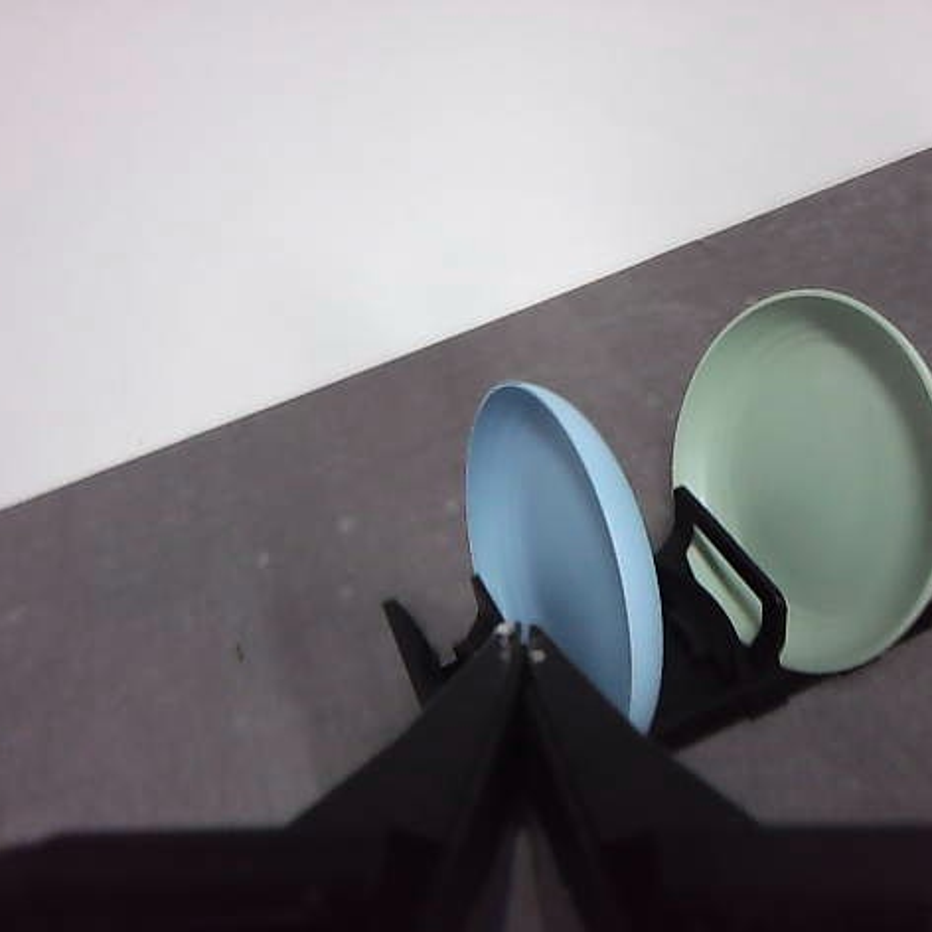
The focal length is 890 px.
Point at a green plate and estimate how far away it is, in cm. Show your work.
Location: (814, 445)
Edges: (737, 319), (915, 615)
Size in the image = √((915 - 737)² + (615 - 319)²) = 345 px
Physical size ≈ 19.0 cm
Distance = focal length × physical size / size in the image = 890 × 19.0 / 345 = 49.0 cm
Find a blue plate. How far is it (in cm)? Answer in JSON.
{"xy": [559, 543], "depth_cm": 47.6}
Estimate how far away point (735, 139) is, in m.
0.826
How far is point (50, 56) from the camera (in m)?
0.610
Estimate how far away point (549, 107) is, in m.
0.749
